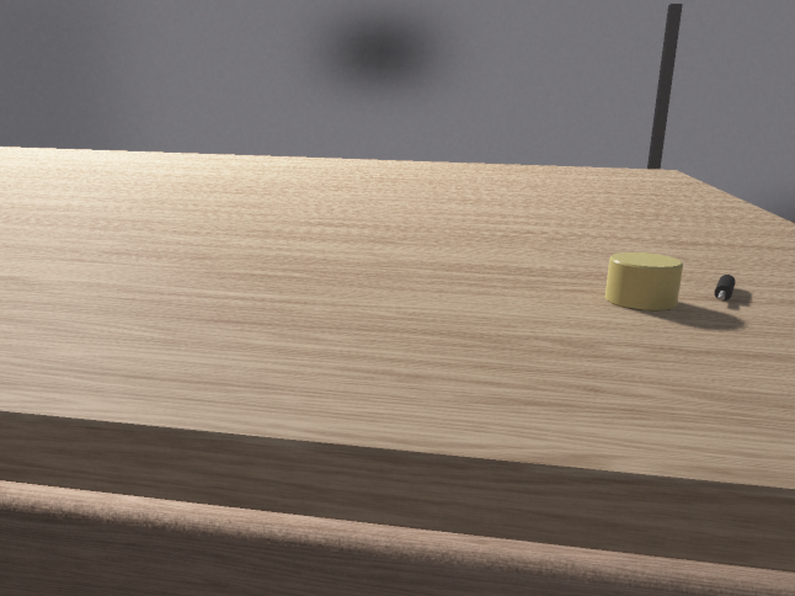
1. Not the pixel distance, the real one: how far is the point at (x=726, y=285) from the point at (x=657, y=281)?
0.060 meters.
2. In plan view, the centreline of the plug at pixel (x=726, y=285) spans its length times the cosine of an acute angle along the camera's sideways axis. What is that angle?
64 degrees.
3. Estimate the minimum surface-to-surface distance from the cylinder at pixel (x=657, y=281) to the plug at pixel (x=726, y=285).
0.023 meters.
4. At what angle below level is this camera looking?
16 degrees.
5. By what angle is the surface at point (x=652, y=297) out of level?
90 degrees.
